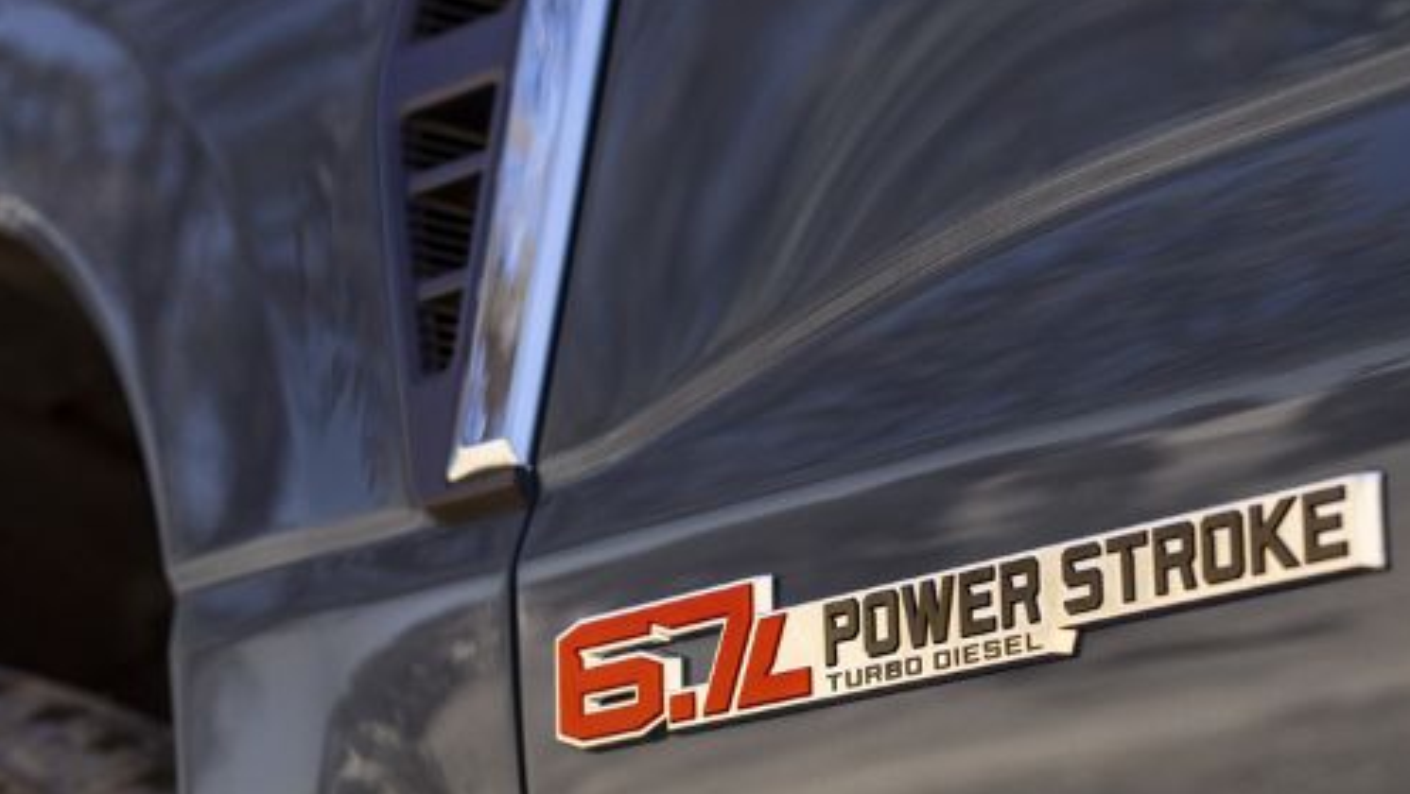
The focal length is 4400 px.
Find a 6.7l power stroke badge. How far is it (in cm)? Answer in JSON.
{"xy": [943, 616], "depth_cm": 146.3}
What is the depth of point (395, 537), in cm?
166.2
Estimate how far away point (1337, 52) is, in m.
1.426
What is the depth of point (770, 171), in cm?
158.4
